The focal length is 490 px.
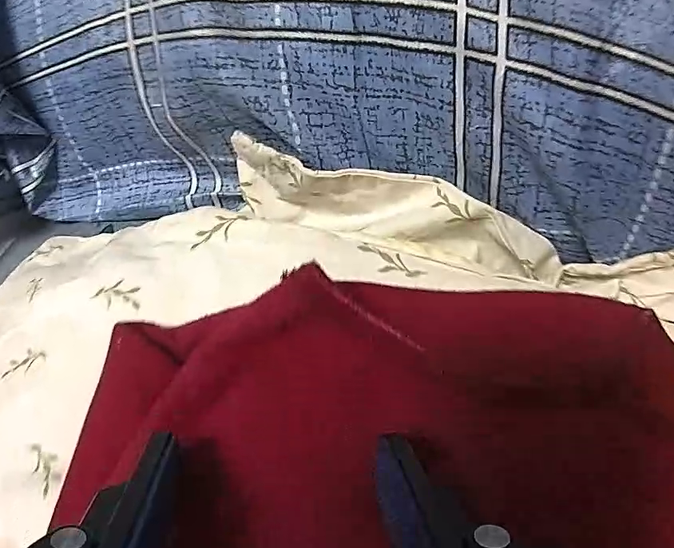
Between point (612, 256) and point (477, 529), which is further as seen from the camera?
point (612, 256)

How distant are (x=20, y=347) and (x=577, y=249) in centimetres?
22.7

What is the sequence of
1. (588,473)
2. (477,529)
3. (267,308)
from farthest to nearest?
1. (267,308)
2. (588,473)
3. (477,529)

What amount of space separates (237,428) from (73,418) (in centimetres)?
7.1

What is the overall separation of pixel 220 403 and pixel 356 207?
0.325ft

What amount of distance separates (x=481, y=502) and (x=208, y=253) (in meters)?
0.128

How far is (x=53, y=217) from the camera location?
245mm

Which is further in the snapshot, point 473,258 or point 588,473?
point 473,258

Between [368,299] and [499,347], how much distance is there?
0.040m

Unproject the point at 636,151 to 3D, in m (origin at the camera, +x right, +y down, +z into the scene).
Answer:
(0.112, -0.047, 0.152)

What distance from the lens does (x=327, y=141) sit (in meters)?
0.188

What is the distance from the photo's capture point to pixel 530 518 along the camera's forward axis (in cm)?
9.5

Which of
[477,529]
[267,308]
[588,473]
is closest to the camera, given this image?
[477,529]

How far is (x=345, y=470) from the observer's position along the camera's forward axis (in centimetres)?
11.1

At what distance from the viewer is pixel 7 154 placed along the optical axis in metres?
0.227

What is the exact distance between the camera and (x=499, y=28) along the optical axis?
0.471ft

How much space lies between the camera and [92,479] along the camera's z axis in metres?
0.114

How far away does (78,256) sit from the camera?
7.52 inches

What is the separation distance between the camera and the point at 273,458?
115mm

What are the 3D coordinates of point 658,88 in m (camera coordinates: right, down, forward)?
(0.115, -0.067, 0.136)

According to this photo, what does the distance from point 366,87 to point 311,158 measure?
0.129ft

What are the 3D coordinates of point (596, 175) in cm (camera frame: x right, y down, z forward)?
(9.8, -3.8, 16.3)

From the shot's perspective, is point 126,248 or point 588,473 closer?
point 588,473
